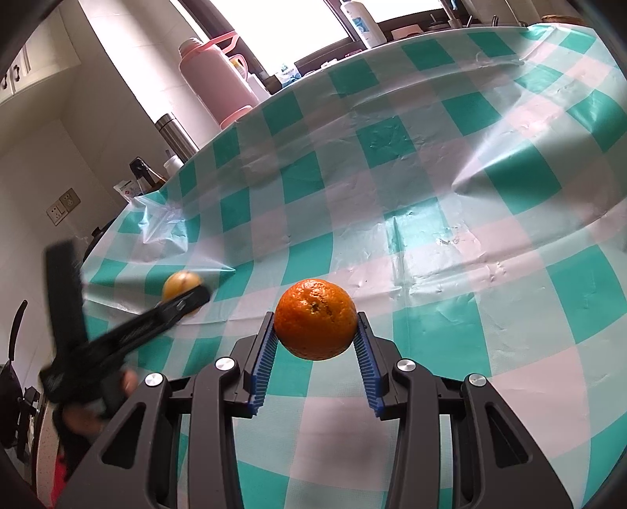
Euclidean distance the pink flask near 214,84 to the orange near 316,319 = 63 cm
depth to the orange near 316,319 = 10 cm
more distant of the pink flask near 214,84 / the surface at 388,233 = the pink flask near 214,84
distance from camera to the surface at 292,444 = 12 cm
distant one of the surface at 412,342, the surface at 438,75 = the surface at 438,75
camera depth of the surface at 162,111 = 60 cm
